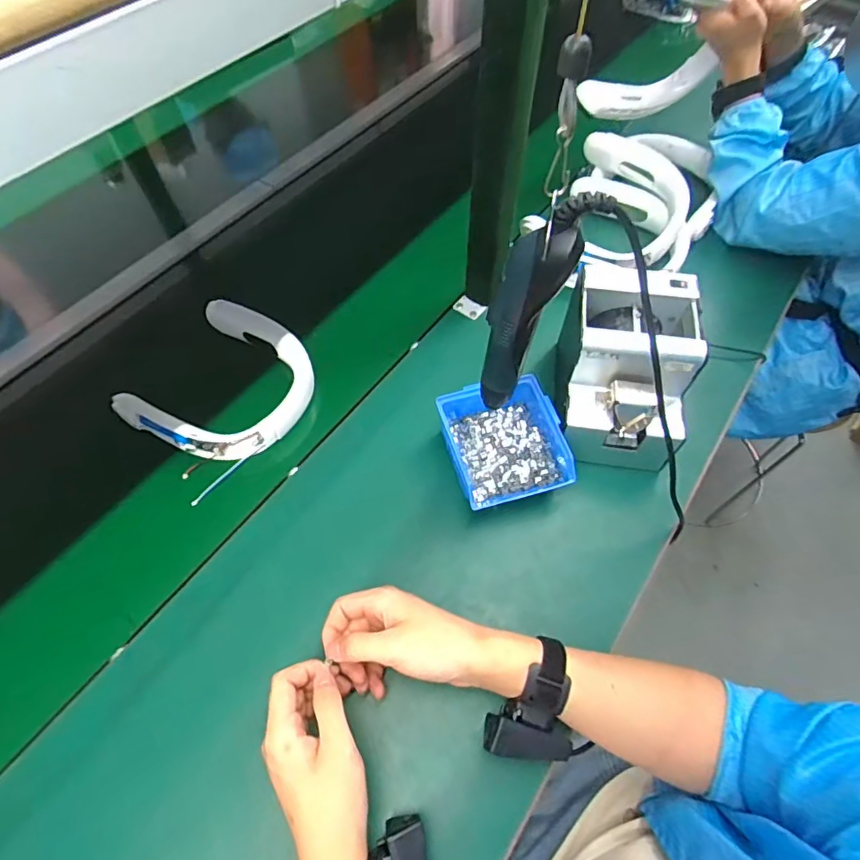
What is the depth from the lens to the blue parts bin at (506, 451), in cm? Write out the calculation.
Opposite edges: (475, 384), (515, 501)
Physical span across the view ≈ 14.0 cm
Apparent span = √((515 - 475)² + (501 - 384)²) = 124 px
Focal length ≈ 510 px
Depth = focal length × physical span / apparent span = 510 × 14.0 / 124 = 57.6 cm
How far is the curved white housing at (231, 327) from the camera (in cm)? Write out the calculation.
Opposite edges: (164, 442), (284, 326)
Physical span across the view ≈ 20.9 cm
Apparent span = √((284 - 164)² + (442 - 326)²) = 167 px
Depth = focal length × physical span / apparent span = 510 × 20.9 / 167 = 63.8 cm
